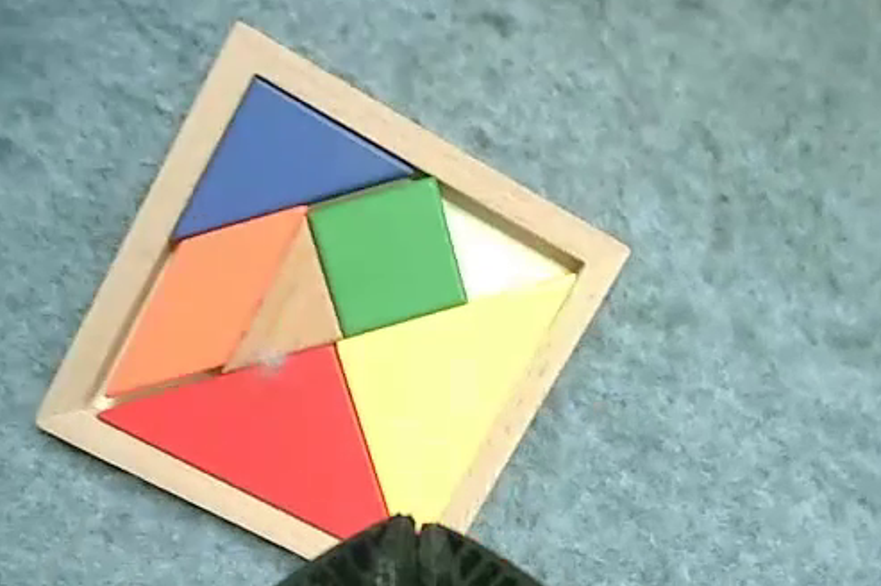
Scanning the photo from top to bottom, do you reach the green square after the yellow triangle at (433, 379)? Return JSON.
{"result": "no"}
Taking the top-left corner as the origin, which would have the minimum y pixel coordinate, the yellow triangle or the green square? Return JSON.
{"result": "the green square"}
